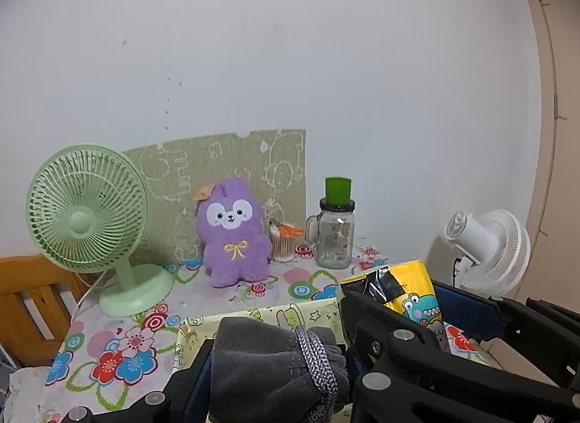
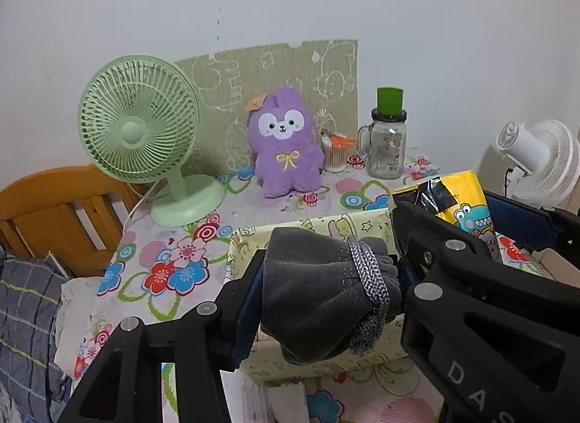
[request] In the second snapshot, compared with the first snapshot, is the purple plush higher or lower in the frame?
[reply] Higher.
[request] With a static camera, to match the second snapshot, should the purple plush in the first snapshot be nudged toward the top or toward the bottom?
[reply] Toward the top.
